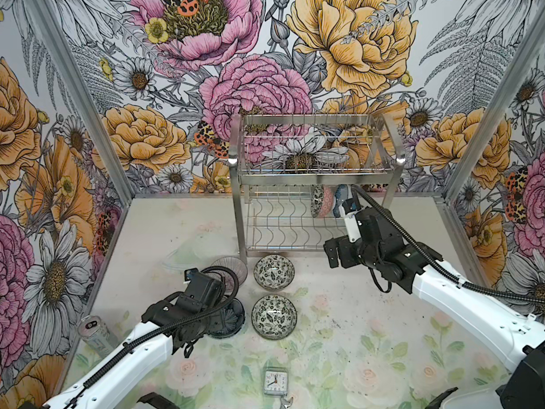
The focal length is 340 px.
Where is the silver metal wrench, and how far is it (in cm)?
(284, 405), 79.0 cm
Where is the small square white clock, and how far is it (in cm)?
(276, 378), 81.4 cm
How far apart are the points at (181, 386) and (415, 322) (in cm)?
63.8
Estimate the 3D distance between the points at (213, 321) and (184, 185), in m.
0.63
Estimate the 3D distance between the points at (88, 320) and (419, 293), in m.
0.71
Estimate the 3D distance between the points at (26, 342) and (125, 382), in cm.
44.6
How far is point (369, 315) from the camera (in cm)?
94.5
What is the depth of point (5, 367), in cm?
69.7
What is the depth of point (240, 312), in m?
0.88
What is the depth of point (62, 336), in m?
0.88
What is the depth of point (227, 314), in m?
0.91
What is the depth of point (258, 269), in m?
0.98
